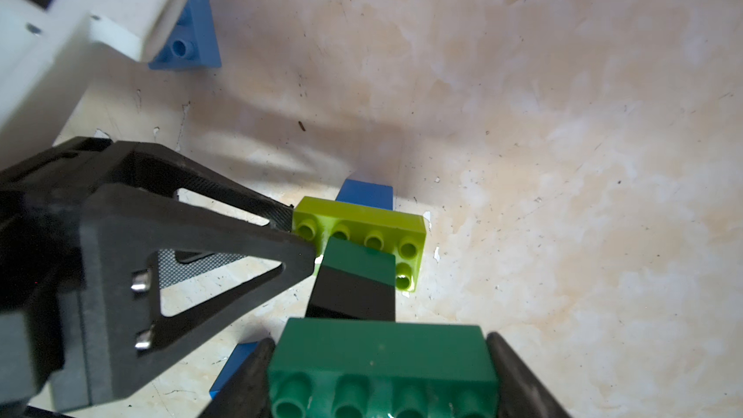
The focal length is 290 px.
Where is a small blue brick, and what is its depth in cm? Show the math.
Position in the image: (373, 195)
Edge pixels: (340, 189), (392, 198)
Span in pixels = sqrt((392 - 340)**2 + (198 - 189)**2) = 53 px
Actual span ~ 3.2 cm
Depth = focal length * actual span / span in pixels = 290 * 3.2 / 53 = 17.5 cm
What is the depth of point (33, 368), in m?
0.08
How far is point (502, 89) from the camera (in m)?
0.17
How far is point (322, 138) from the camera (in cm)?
18.6
